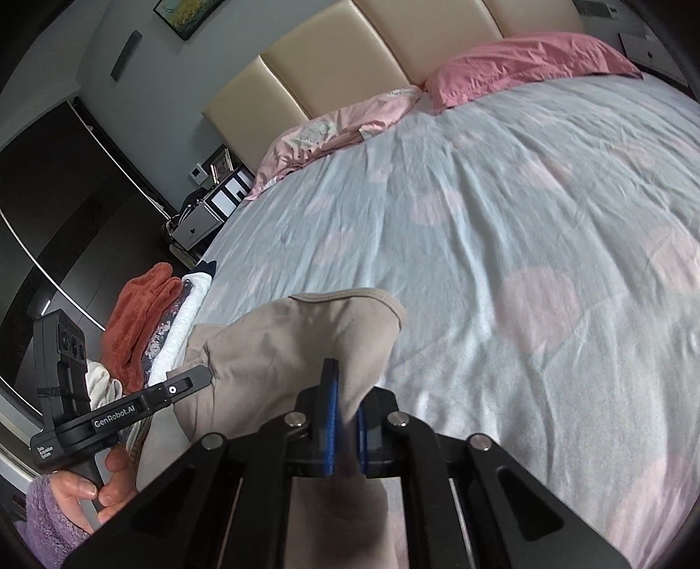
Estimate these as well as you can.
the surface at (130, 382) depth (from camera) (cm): 35.7
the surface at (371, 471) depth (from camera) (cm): 6.4
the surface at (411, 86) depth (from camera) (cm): 79.9
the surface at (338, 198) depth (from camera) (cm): 47.7
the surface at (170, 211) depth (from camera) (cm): 163.2
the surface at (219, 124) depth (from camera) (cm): 105.7
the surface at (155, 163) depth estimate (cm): 136.8
